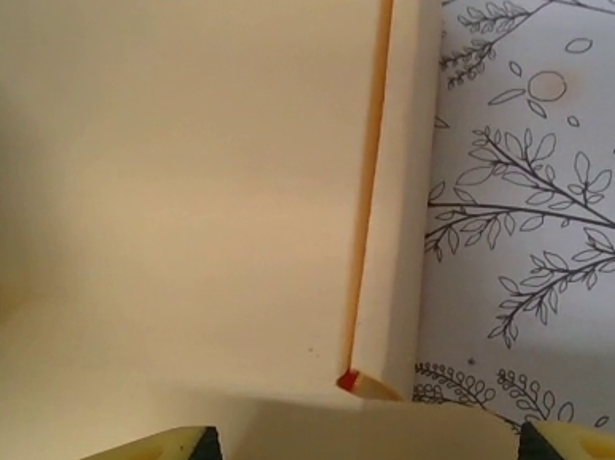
Q1. Depth-wise, which is further back, point 487,183 or point 124,306?
[1] point 487,183
[2] point 124,306
A1. 1

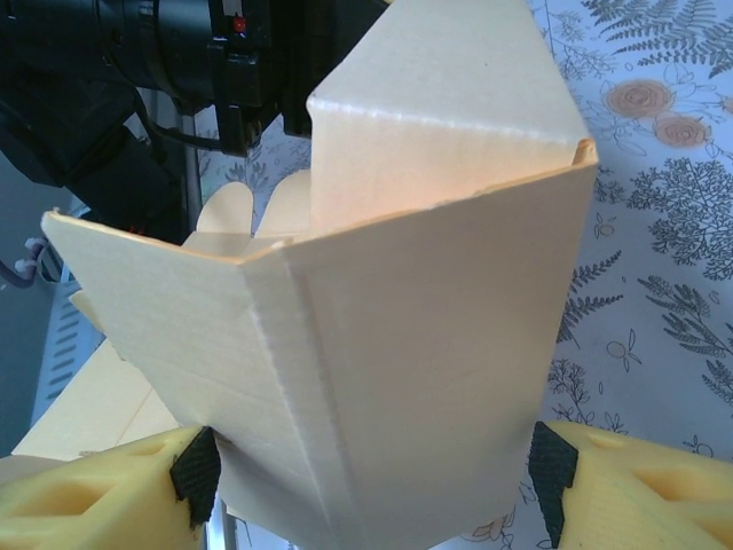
Q2. Depth-wise, which is further back, point 49,193 or point 117,126?
[1] point 49,193
[2] point 117,126
A2. 1

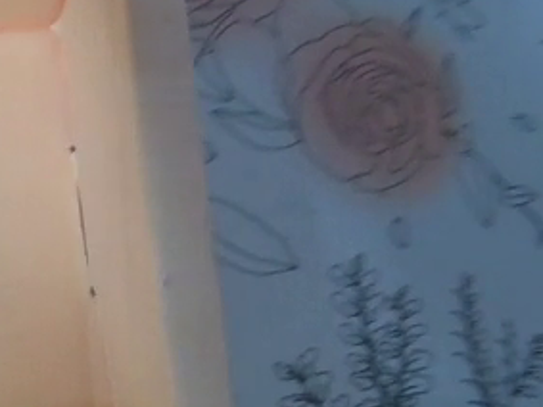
Q3. Depth-wise, which is further back, point 116,373 or point 250,96?
[1] point 250,96
[2] point 116,373
A3. 1

